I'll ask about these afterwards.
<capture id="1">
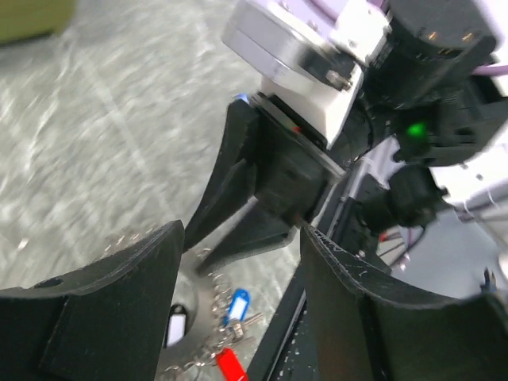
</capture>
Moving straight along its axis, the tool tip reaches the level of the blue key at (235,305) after 0.046 m.
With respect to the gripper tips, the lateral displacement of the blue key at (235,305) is 0.014 m left.
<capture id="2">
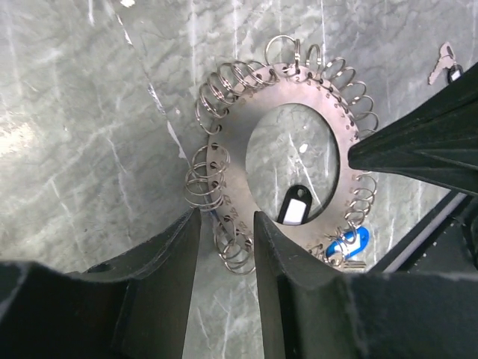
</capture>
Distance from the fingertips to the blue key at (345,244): 0.138 m.
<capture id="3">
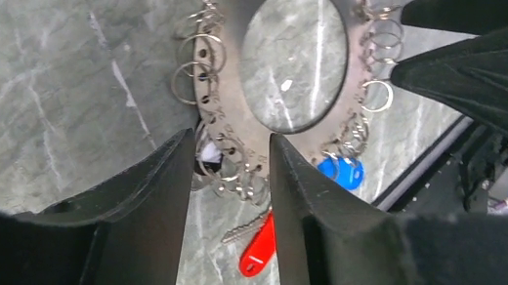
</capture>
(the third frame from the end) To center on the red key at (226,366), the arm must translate left.
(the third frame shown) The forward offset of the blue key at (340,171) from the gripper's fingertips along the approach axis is 0.045 m.
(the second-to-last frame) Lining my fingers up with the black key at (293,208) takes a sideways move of 0.045 m right.
